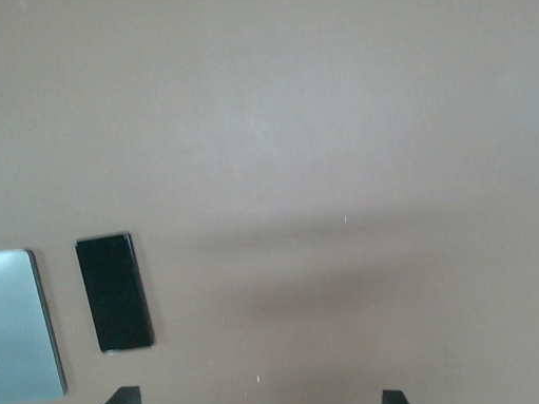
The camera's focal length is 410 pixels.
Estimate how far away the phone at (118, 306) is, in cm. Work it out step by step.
Actual size ≈ 15.4 cm
Opposite edges: (102, 238), (128, 348)
Size in the image = √((128 - 102)² + (348 - 238)²) = 113 px
Depth = focal length · actual size / size in the image = 410 · 15.4 / 113 = 55.9 cm
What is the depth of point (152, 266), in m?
0.537
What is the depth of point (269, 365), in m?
0.563
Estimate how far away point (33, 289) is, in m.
0.533
